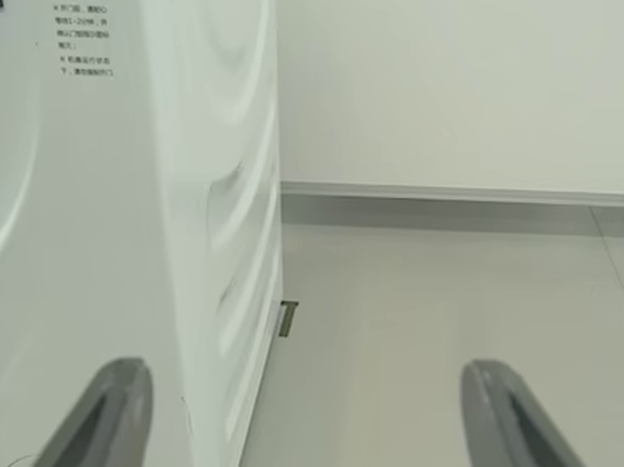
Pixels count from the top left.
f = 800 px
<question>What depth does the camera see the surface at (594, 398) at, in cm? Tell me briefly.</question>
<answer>The camera sees the surface at (594, 398) at a depth of 83.8 centimetres.</answer>
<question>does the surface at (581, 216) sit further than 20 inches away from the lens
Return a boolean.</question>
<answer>true</answer>
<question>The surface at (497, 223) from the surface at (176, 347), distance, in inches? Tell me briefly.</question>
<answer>The Euclidean distance from the surface at (497, 223) to the surface at (176, 347) measures 32.5 inches.</answer>
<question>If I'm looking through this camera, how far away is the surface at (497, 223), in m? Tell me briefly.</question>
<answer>The estimated depth of the surface at (497, 223) from the camera is 1.239 metres.</answer>
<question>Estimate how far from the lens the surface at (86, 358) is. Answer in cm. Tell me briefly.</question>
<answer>The depth of the surface at (86, 358) is 51.4 centimetres.</answer>
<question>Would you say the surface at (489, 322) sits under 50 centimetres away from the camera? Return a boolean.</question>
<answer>false</answer>
